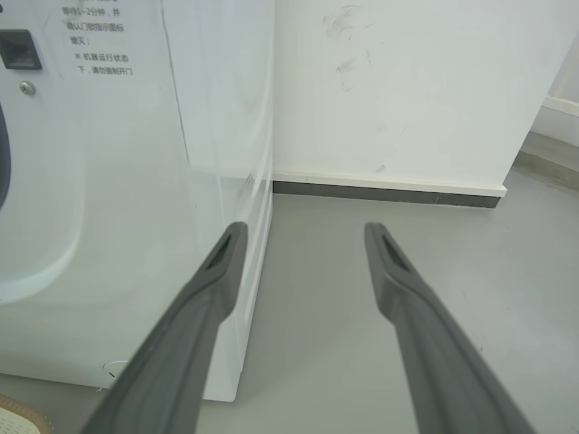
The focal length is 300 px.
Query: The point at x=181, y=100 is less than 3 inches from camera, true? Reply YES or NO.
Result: NO
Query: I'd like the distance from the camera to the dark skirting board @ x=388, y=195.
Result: The dark skirting board @ x=388, y=195 lies at roughly 90.1 centimeters from the camera.
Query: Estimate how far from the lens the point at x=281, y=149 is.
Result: In camera coordinates, the point at x=281, y=149 has a depth of 85.5 centimeters.
